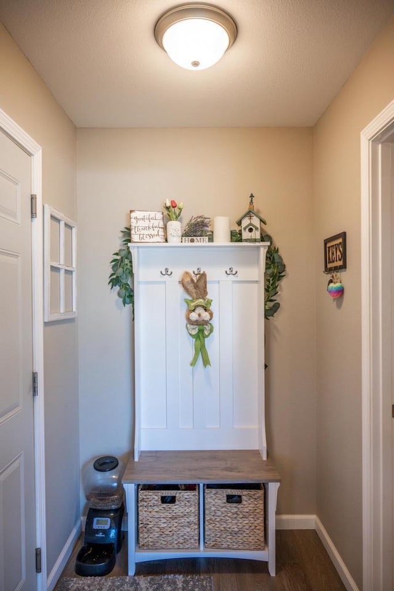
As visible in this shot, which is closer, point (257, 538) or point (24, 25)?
point (24, 25)

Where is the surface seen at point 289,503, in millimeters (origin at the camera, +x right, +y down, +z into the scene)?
(603, 1356, 2262)

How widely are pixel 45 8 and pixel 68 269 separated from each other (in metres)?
1.23

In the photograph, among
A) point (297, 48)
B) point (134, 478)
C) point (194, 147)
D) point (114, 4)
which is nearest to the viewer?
point (114, 4)

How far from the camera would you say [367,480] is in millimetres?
1571

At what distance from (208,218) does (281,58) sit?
925 mm

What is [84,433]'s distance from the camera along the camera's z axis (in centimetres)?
225

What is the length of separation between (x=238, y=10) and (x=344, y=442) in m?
2.02

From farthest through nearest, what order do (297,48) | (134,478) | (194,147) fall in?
(194,147)
(134,478)
(297,48)

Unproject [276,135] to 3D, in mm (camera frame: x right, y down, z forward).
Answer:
(515, -1039, 2262)

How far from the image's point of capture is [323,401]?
2129 millimetres

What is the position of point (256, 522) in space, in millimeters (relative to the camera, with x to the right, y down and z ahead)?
(324, 1242, 1898)

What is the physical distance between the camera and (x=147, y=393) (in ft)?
7.11

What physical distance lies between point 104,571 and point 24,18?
262 centimetres

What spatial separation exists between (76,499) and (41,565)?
534 millimetres

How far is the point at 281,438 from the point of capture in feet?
7.42

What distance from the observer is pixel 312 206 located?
228 centimetres

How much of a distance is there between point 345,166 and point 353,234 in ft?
1.25

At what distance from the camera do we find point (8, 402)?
4.68 feet

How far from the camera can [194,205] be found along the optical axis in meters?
2.27

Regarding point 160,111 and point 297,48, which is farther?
point 160,111

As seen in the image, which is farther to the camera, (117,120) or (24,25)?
(117,120)

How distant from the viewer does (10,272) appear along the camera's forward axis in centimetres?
144
